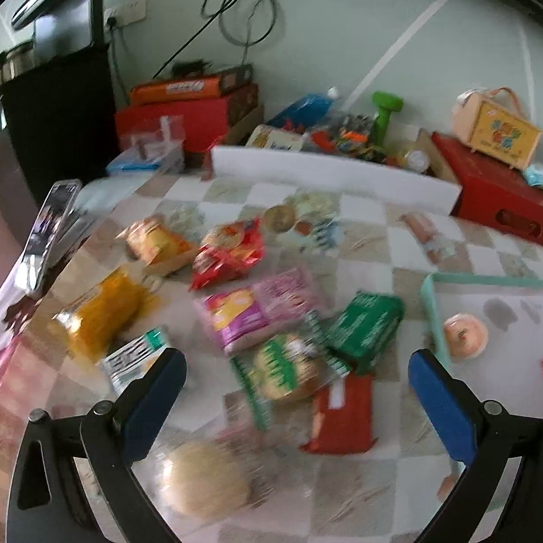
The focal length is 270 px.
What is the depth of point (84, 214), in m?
0.304
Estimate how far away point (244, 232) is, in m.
0.241
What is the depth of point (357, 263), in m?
0.286
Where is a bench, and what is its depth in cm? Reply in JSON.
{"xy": [366, 486], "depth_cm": 14.7}
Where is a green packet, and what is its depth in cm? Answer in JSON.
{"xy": [364, 326], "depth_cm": 20.1}
